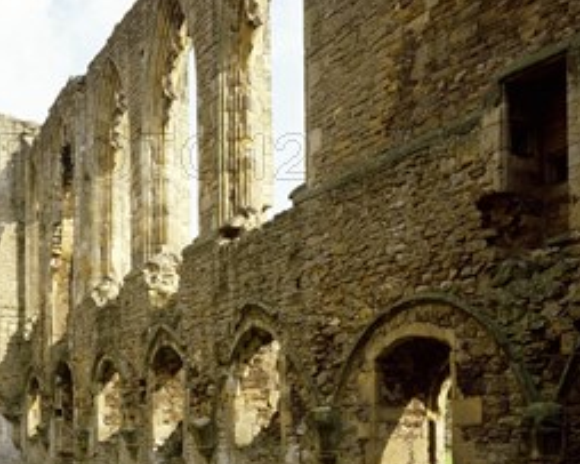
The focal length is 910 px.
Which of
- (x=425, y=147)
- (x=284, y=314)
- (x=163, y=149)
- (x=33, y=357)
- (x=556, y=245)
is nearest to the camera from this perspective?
(x=556, y=245)

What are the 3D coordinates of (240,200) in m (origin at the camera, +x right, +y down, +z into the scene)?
(-0.74, -0.46, 13.55)

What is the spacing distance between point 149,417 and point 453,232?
7.93 metres

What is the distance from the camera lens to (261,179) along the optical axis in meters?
13.6

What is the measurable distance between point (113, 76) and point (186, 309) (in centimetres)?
705

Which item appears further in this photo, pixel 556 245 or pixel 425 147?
pixel 425 147

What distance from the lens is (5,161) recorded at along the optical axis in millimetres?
25948

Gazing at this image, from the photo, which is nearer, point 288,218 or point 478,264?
point 478,264

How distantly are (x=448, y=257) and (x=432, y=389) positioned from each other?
1.89 metres

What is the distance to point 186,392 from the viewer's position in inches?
539

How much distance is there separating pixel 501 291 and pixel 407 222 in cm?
157

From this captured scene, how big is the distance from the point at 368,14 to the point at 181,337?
19.0 ft

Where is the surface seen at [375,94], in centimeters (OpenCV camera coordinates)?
(95, -152, 1057)

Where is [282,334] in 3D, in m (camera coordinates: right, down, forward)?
(-0.11, 1.30, 11.42)

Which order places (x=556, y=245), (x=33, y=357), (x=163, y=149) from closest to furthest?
1. (x=556, y=245)
2. (x=163, y=149)
3. (x=33, y=357)

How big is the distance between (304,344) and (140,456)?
5.49 metres

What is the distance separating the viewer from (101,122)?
19.4 m

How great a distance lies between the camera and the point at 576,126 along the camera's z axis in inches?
302

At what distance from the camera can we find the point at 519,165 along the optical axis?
835 cm

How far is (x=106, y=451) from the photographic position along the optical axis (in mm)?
16877

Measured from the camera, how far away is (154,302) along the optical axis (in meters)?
15.1

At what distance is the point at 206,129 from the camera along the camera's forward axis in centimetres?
1390
